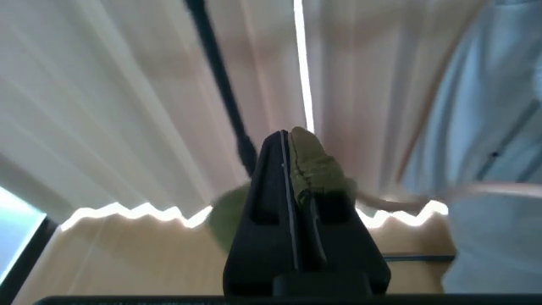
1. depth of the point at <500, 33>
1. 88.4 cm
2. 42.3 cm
2. 42.3 cm
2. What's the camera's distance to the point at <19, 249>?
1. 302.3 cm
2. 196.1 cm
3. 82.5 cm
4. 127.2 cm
4. 127.2 cm
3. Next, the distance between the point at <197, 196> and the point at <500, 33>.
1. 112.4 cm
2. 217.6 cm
1. 112.4 cm
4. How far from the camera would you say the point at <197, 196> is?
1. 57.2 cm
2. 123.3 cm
2. 123.3 cm
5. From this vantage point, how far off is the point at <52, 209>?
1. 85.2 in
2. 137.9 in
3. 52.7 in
3. 52.7 in
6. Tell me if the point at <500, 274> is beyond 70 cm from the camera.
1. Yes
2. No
2. No
